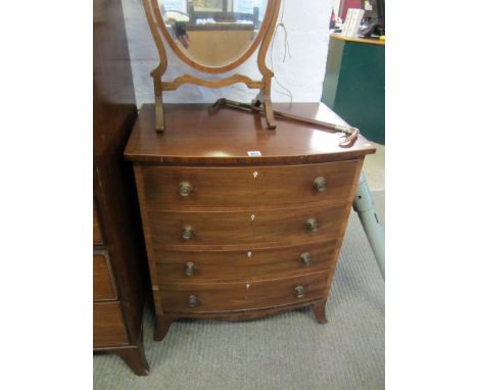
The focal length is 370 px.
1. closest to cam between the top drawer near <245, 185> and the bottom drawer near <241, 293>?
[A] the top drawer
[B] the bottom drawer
[A]
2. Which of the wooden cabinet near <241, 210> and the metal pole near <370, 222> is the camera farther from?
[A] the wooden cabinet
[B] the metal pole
[B]
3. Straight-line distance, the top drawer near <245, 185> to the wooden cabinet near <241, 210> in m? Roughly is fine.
0.1 m
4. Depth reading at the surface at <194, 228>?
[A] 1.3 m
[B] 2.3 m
[A]
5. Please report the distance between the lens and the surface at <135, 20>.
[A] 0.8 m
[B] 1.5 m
[B]
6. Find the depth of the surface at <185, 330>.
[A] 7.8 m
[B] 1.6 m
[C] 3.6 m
[B]
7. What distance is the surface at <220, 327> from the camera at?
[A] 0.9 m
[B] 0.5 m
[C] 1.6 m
[C]
